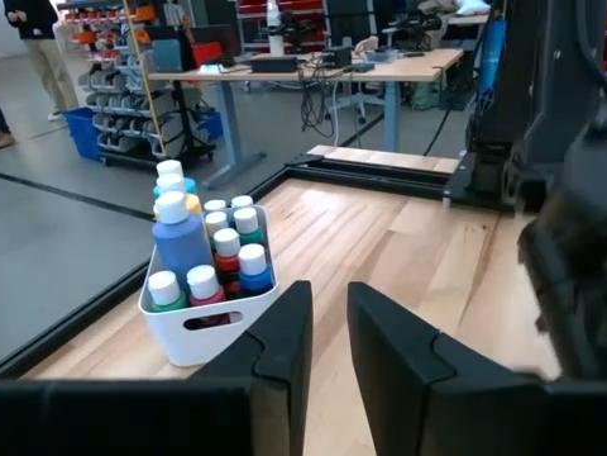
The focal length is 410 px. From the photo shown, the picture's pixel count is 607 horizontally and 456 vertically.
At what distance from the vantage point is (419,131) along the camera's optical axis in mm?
3437

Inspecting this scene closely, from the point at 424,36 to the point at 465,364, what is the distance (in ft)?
8.998

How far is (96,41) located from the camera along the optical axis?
301.6cm

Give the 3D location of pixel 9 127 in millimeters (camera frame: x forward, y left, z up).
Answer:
(4520, 3327, 1137)

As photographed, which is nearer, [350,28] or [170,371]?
[170,371]

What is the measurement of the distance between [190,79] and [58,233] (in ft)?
4.148

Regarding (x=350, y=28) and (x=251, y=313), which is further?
(x=350, y=28)

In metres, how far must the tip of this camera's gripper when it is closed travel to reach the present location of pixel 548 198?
0.209

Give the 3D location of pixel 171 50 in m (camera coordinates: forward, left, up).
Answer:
(2.505, 0.817, 1.096)

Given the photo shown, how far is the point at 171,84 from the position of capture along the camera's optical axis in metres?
2.924

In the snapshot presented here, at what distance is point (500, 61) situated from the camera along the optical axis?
492mm

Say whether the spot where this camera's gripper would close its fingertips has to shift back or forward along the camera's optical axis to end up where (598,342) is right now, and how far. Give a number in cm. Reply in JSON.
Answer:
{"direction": "forward", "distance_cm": 13.3}

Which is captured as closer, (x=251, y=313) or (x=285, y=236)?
(x=251, y=313)

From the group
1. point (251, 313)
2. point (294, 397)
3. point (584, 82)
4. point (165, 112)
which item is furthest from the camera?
point (165, 112)

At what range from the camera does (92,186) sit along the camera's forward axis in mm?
3131

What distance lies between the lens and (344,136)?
3503 millimetres

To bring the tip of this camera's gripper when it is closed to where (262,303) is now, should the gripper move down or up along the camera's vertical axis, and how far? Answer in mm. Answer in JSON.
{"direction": "down", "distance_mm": 52}

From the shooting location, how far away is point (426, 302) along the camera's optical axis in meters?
0.478

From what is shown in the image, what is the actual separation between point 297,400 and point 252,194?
2.233ft

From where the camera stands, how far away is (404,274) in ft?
1.728

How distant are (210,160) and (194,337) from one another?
10.197ft

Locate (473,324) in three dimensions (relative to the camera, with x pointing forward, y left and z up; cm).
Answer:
(44.0, -18.2, -10.4)

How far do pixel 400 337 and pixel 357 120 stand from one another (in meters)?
3.804

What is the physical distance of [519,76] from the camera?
1.632ft

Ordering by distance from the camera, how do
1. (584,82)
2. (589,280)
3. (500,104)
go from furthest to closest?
(500,104), (584,82), (589,280)

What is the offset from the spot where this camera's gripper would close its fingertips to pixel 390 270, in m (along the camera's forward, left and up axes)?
(0.425, -0.104, -0.035)

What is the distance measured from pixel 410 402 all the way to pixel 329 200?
0.661 m
